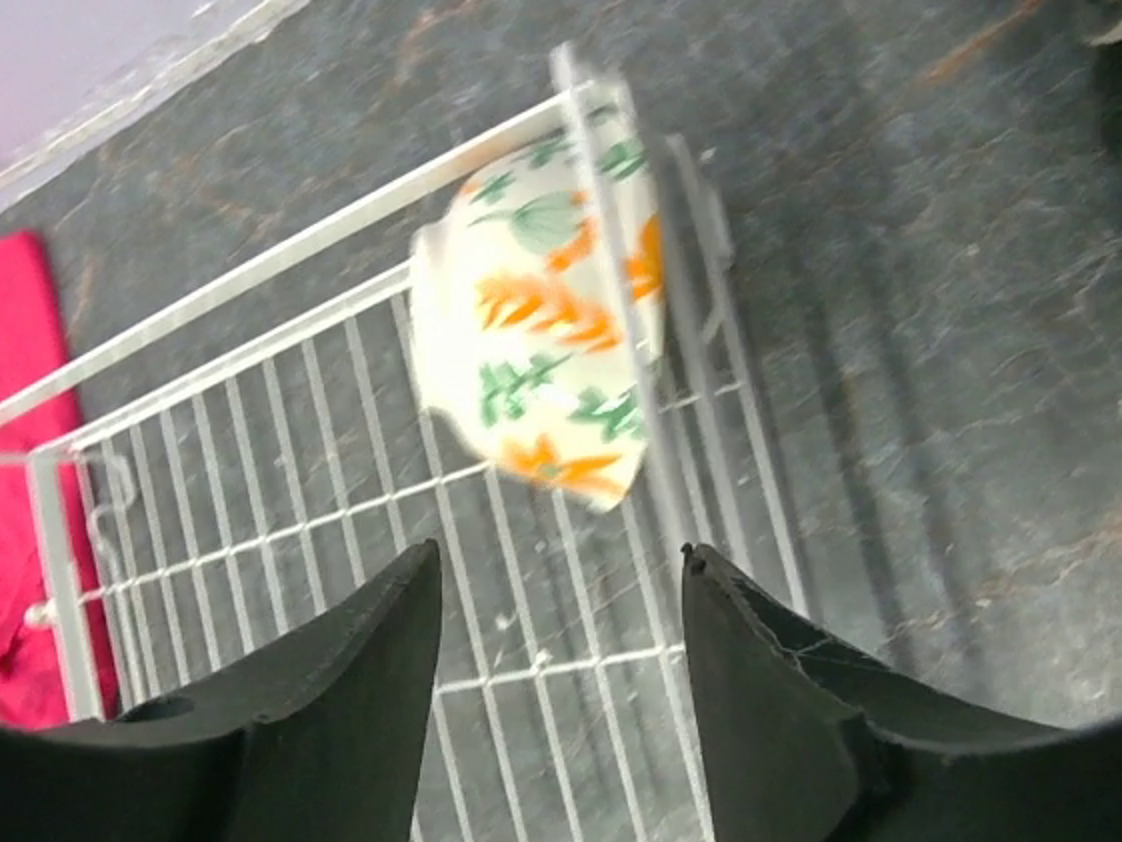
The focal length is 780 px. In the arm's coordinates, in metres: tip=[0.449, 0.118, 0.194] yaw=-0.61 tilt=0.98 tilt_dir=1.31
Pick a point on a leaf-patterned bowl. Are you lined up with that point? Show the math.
Leaf-patterned bowl: pixel (519, 351)
Going straight down, the gripper lands at: (769, 525)
Gap right in the image: about -0.032 m
Gap up in the image: about 0.051 m
Image right, in the arm's axes = (cos(yaw), sin(yaw)) = (cos(-0.61), sin(-0.61)) = (0.820, -0.573)
Image up, in the arm's axes = (-sin(yaw), cos(yaw)) = (0.573, 0.820)
Move = gap right * image right + gap up * image up = -0.032 * (0.820, -0.573) + 0.051 * (0.573, 0.820) = (0.003, 0.060) m
Target = tip + move = (0.449, 0.118) + (0.003, 0.060) = (0.452, 0.178) m
Length of the move = sqrt(0.003^2 + 0.060^2) = 0.060 m
Lined up (within 0.02 m)? 0.060 >= 0.02, so no
